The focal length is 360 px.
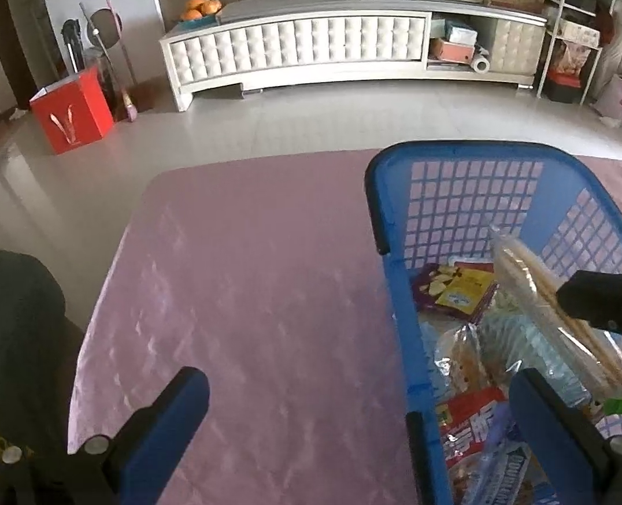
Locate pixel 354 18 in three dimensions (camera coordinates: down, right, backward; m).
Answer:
(-0.942, 0.143, -1.194)

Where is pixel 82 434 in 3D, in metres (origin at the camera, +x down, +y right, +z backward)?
(0.159, -0.214, -0.241)

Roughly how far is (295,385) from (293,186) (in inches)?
8.91

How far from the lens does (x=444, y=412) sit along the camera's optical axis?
0.194 metres

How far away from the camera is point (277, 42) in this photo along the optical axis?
4.174ft

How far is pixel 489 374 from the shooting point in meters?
0.217

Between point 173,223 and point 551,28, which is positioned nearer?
point 173,223

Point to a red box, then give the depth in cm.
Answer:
(71,112), 131.2 cm

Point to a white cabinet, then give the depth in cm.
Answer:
(329,45), 129.2 cm

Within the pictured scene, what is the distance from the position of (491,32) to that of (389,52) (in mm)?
488

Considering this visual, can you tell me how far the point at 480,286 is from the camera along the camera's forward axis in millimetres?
243

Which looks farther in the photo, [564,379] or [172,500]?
[172,500]

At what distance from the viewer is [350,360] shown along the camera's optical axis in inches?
10.57

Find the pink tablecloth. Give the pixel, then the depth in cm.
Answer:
(248, 294), 31.8 cm

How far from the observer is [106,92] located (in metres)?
1.490

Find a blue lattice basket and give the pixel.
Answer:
[392,201]

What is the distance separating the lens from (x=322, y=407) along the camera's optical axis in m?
0.247

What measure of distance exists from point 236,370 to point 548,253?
11.13 inches

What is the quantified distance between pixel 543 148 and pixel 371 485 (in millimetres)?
281

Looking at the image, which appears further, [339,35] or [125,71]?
[125,71]

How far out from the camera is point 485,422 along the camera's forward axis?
17.7cm
